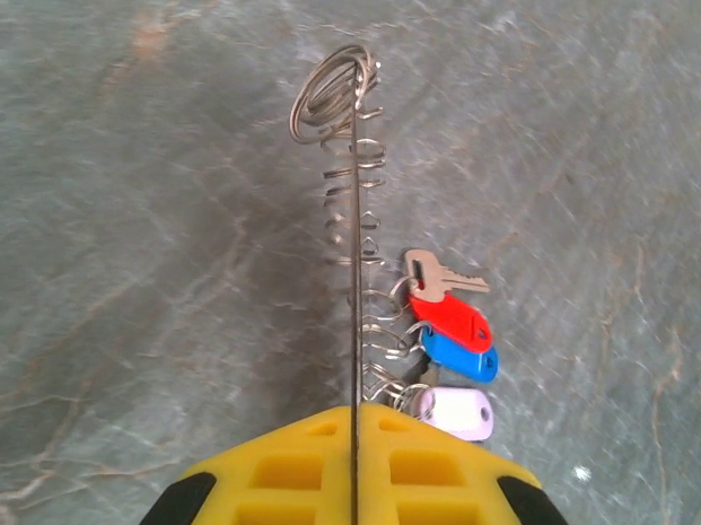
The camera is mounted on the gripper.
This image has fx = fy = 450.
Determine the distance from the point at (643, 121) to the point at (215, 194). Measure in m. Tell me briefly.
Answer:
The real-world distance between the point at (643, 121) and the point at (215, 194) is approximately 0.331 m.
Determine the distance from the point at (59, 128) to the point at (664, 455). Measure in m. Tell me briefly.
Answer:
The real-world distance between the point at (59, 128) and the point at (664, 455) is approximately 0.363 m.
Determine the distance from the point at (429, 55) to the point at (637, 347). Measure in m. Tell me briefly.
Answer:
The real-world distance between the point at (429, 55) and the point at (637, 347) is approximately 0.222 m.
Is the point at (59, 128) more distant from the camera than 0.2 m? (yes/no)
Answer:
no
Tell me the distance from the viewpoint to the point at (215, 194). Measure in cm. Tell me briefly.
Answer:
The point at (215, 194) has a depth from the camera of 16.3 cm.
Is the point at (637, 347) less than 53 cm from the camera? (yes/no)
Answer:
yes
